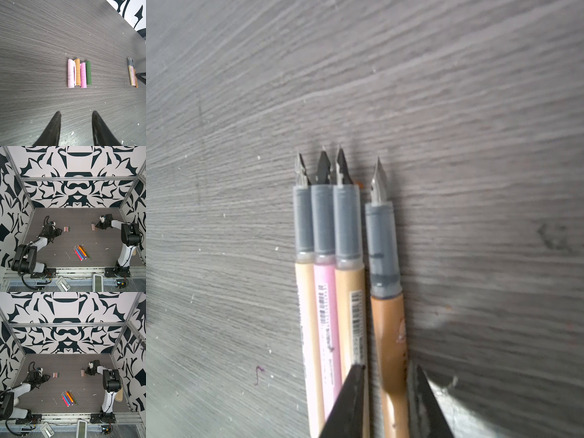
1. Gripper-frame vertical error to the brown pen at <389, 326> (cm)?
1.3 centimetres up.
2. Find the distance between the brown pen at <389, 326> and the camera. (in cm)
~9.7 centimetres.
